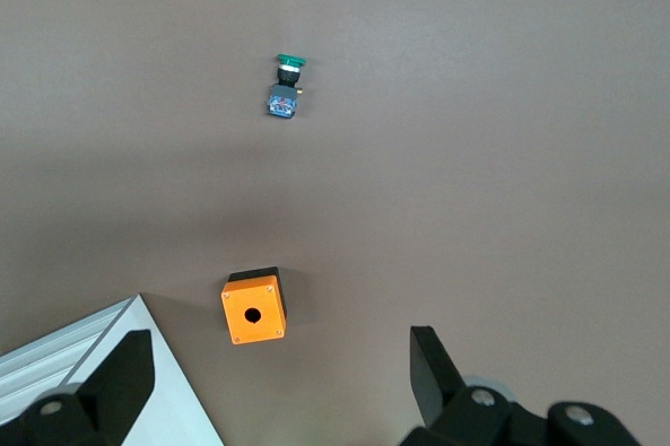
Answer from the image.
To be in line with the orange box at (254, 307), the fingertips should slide 2.4 inches left.
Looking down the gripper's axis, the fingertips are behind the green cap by 16.3 inches.
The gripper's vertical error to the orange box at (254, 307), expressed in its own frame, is 6.4 inches down.
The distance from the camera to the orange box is 23.0 inches.
